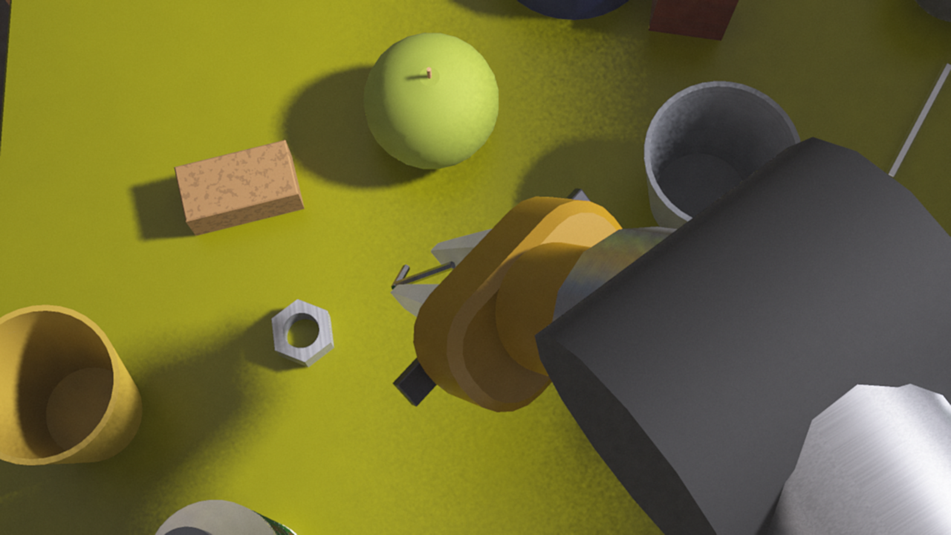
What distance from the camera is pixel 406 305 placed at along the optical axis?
2.119 feet

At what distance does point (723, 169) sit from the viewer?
78.6 cm

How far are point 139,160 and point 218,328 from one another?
11.7 centimetres

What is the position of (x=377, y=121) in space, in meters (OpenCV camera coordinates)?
(-0.056, -0.083, 0.742)

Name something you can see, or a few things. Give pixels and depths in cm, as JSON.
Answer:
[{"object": "cup", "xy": [709, 146], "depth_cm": 78.0}]

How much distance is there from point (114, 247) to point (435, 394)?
211mm

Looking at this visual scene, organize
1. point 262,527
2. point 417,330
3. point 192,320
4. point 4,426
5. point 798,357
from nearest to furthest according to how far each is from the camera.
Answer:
point 798,357, point 417,330, point 262,527, point 4,426, point 192,320

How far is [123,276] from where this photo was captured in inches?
30.42

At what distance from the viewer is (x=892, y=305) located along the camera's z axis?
38.8 centimetres

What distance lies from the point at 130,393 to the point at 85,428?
0.064m

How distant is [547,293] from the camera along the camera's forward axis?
0.505 meters

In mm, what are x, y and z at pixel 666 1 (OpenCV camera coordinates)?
(113, -157, 774)

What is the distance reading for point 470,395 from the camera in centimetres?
54.4

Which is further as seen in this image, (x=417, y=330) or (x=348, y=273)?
(x=348, y=273)

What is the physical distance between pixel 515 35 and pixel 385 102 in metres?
0.121

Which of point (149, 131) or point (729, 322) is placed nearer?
point (729, 322)

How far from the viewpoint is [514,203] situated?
78.5 centimetres

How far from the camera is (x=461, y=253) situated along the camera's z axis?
63.0 centimetres
